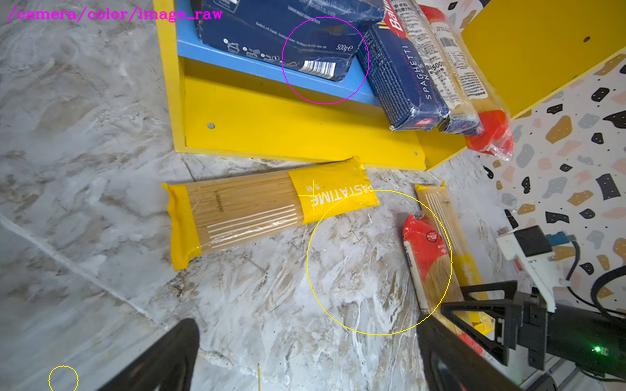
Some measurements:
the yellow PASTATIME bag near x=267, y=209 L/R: left
